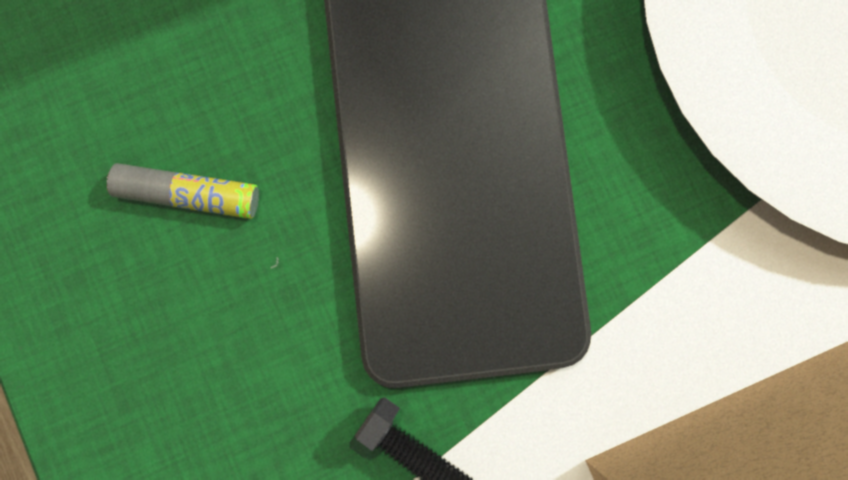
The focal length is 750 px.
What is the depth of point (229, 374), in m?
0.232
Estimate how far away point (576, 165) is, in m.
0.240
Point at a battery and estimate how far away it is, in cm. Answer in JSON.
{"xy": [183, 190], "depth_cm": 22.7}
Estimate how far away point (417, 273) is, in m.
0.227
